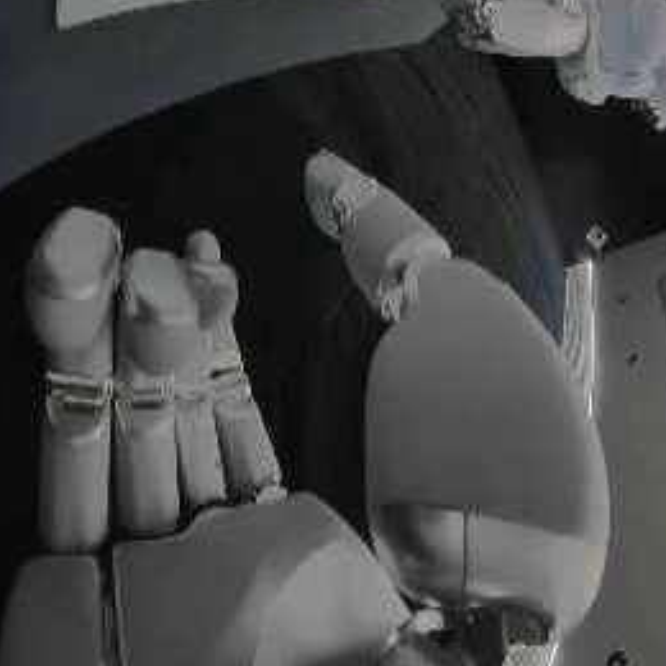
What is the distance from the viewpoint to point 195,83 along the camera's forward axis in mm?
286

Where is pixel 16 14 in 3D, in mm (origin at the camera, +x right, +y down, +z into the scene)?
(-151, -123, 90)

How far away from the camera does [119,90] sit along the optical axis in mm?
209

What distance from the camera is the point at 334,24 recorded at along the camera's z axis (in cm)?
36.6

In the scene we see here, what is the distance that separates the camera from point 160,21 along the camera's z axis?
178 mm

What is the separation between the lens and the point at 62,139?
20.1 centimetres

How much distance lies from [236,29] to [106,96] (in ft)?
0.415

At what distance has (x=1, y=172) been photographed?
6.56 inches

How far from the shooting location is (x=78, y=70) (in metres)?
0.157

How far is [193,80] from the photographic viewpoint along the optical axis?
27.7 cm

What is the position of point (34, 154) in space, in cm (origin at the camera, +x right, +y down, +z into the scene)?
(-22.9, -10.8, 18.6)

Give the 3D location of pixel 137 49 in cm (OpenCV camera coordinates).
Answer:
(-13.7, -16.3, 18.5)

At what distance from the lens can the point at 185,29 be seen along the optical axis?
205 mm
